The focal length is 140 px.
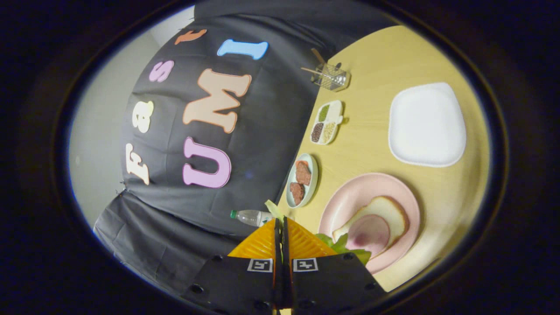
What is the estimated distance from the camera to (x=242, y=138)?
2.443ft

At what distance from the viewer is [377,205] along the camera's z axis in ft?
0.559

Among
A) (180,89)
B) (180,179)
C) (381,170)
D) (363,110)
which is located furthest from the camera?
(180,179)

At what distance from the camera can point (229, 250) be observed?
2.419ft

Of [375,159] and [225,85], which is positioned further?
[225,85]

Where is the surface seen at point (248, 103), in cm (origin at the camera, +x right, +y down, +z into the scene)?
(-19.3, -36.5, 68.5)

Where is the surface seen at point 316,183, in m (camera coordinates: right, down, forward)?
(0.093, 0.067, 0.411)

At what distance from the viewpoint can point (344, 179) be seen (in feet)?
1.034

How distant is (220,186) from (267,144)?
1.361 ft

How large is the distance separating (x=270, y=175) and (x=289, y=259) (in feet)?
2.522

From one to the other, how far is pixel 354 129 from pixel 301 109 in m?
0.490

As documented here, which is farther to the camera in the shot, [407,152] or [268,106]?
[268,106]

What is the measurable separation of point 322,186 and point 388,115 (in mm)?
276

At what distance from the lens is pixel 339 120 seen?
1.193 ft

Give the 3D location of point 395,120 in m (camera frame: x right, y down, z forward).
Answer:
(0.195, -0.086, 0.186)

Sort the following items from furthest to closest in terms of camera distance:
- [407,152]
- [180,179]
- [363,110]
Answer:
1. [180,179]
2. [363,110]
3. [407,152]

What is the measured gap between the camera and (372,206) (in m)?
0.179

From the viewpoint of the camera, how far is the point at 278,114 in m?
0.730

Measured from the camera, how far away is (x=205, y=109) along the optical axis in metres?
0.650

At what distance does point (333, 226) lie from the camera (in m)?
0.265

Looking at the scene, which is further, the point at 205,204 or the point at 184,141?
the point at 205,204

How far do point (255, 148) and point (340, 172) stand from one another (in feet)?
1.768

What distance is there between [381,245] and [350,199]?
13.4cm
